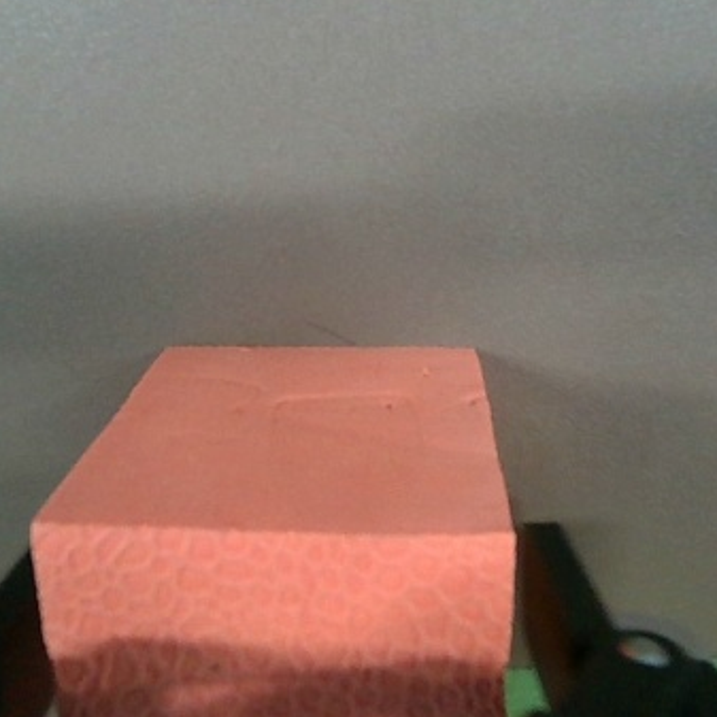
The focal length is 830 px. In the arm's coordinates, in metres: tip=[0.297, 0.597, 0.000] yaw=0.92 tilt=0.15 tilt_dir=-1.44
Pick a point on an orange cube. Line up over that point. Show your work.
Orange cube: at (275, 552)
Where the gripper would land: (310, 532)
Gap right in the image ≈ 0.006 m, ignoring height (the point only appears left of the landing spot because of the viewpoint)
Gap up in the image ≈ 0.036 m, ignoring height (the point only appears below the landing spot because of the viewpoint)
Image right, in the arm's axes = (cos(yaw), sin(yaw)) = (cos(0.92), sin(0.92)) = (0.606, 0.796)
Image up, in the arm's axes = (-sin(yaw), cos(yaw)) = (-0.796, 0.606)
Move = gap right · image right + gap up · image up = 0.006 · (0.606, 0.796) + 0.036 · (-0.796, 0.606) = (-0.025, 0.027) m
New position = tip + move = (0.297, 0.597) + (-0.025, 0.027) = (0.272, 0.624) m
Length of the move = √((-0.025)² + 0.027²) = 0.037 m
Lined up before moving (within 0.02 m)? 0.037 ≥ 0.02, so no
